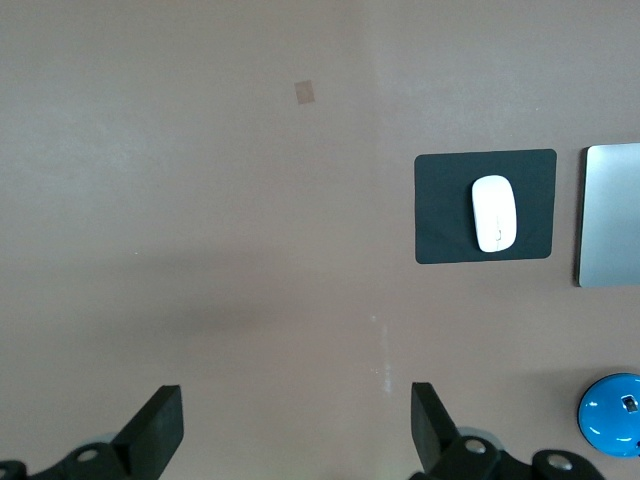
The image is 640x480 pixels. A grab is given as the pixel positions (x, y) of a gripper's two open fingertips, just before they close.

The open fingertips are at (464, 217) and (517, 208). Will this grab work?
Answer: Yes

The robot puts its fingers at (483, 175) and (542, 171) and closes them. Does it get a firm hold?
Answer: No

